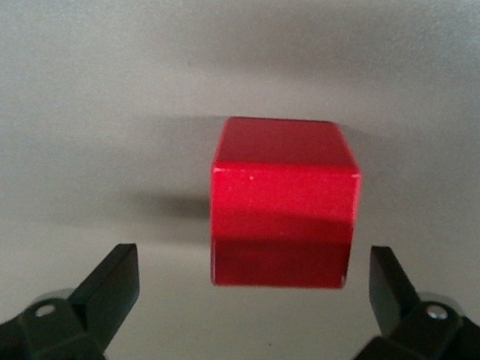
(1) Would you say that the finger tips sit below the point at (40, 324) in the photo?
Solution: No.
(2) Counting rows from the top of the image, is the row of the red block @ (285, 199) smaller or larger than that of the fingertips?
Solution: The row number is smaller for the red block @ (285, 199).
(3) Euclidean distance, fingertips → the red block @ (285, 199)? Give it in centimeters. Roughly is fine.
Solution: I'd put it at 5 centimeters.
